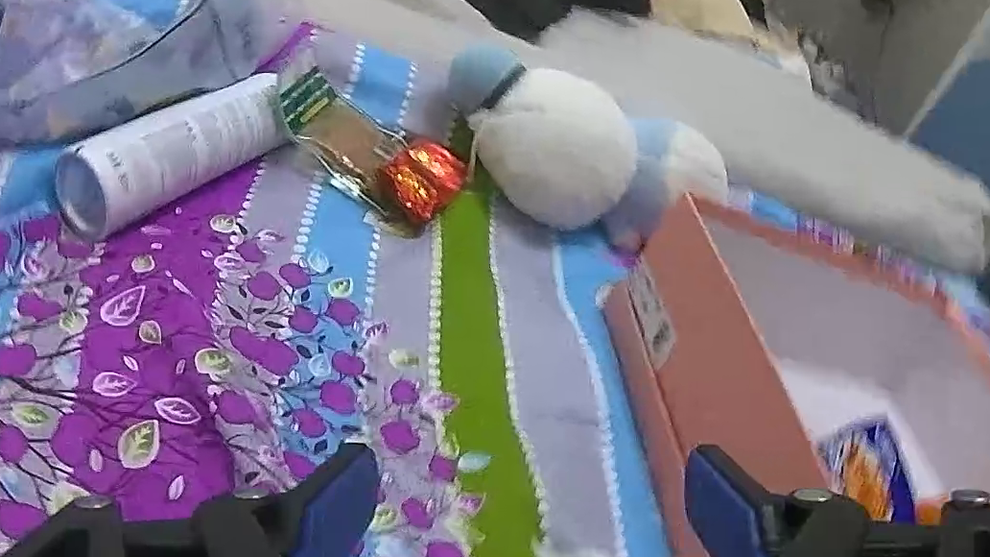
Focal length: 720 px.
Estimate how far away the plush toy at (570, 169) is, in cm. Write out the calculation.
Actual span ≈ 12.2 cm
Endpoints: (545, 224), (606, 92)
Span in pixels = √((606 - 545)² + (224 - 92)²) = 145 px
Depth = focal length · actual span / span in pixels = 720 · 12.2 / 145 = 60.6 cm
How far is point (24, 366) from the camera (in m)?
0.282
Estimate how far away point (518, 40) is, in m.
0.759
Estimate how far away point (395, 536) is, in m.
0.323
